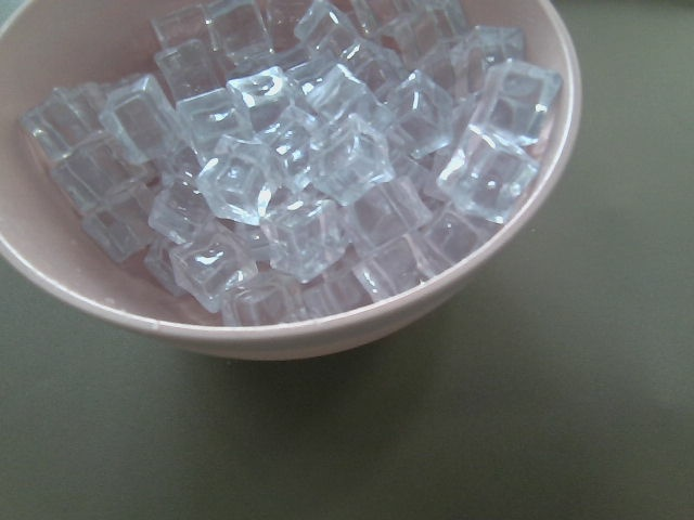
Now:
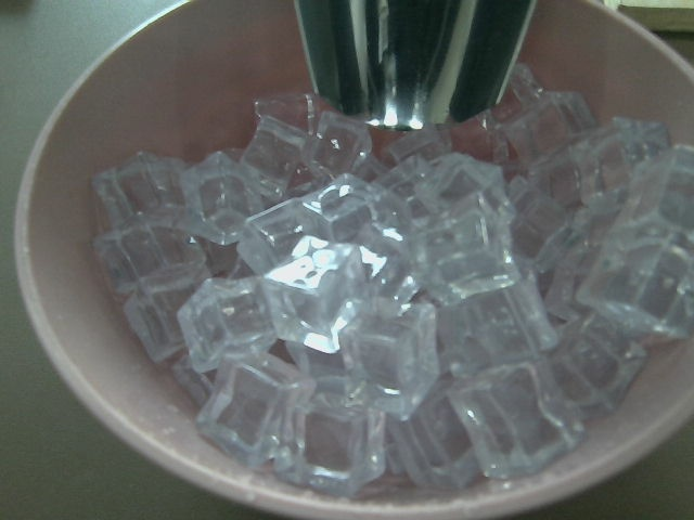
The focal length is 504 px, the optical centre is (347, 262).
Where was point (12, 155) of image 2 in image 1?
out of view
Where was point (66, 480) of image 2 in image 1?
[25, 387]
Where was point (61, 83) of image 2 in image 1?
out of view
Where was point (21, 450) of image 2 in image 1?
out of view
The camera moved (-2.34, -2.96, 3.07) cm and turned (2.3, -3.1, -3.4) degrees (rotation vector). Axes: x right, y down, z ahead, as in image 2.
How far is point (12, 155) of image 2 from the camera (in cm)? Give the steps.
Match in image 1: out of view, so can't triangulate
Estimated depth ≈ 28.6 cm
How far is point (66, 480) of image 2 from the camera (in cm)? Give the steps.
Match in image 1: (25, 387)
Lens distortion: small
With the camera's turn undone = (25, 387) rotated by (-2.3, 3.1, 3.4) degrees = (52, 386)
Shift in y = 386 − 480 = -94 px
Pixels from centre = 386 − 262 = 124 px
Depth = (focal length × move down − pixels from centre × move ahead) ÷ shift = (504 × (-2.96) − 124 × 3.07) ÷ (-94) = (-1491.84 − 380.68) ÷ (-94) = -1872.52 ÷ (-94) = 19.9 cm
